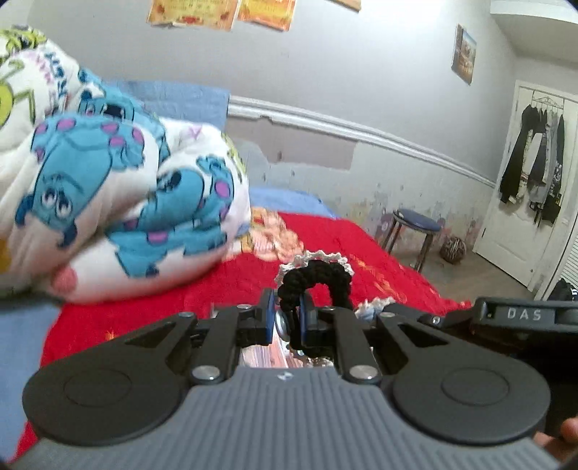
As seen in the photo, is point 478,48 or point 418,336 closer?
point 418,336

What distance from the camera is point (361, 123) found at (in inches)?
53.98

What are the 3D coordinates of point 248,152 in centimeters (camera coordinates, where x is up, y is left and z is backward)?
(36.2, 17.5, -121.9)

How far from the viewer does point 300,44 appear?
3.501ft

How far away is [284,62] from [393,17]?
2.623ft

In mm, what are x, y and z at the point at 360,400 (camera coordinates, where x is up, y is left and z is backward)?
(-38, -17, -50)

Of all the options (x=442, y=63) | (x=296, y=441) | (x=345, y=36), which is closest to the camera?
(x=296, y=441)

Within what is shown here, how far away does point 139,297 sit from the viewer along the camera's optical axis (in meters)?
0.401

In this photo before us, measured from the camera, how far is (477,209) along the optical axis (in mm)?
2256

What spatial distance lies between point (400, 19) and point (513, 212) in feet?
7.258

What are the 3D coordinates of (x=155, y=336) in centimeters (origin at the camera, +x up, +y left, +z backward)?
(-3.5, 4.3, -7.6)

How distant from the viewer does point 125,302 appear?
1.242 feet

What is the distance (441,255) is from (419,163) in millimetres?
975

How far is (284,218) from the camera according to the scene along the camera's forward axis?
0.839m

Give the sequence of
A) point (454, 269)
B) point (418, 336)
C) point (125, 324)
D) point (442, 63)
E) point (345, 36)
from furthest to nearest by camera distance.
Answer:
point (454, 269)
point (442, 63)
point (345, 36)
point (125, 324)
point (418, 336)

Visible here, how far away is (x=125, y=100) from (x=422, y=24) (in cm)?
179.0

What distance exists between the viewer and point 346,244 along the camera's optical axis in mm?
767

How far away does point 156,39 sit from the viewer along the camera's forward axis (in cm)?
82.9

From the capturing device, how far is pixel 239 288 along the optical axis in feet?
1.626

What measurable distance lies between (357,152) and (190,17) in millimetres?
1118

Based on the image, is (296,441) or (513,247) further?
(513,247)

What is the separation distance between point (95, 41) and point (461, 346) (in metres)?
1.366

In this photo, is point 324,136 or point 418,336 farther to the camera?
point 324,136
